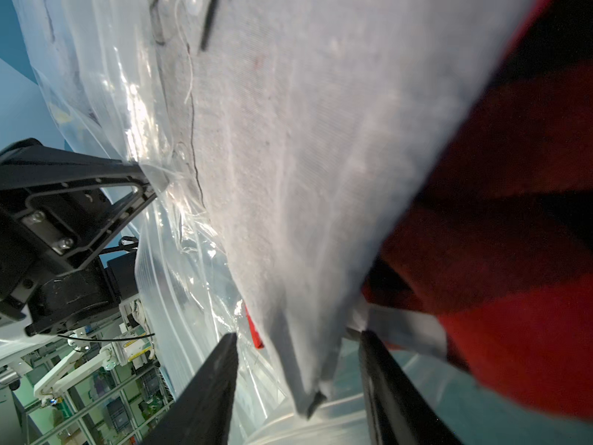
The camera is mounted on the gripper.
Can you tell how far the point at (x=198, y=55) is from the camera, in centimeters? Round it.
Approx. 9cm.
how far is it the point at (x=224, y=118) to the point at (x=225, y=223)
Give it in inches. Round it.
Approx. 2in.
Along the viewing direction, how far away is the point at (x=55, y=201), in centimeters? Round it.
Approx. 14cm.
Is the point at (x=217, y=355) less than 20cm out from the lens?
Yes.
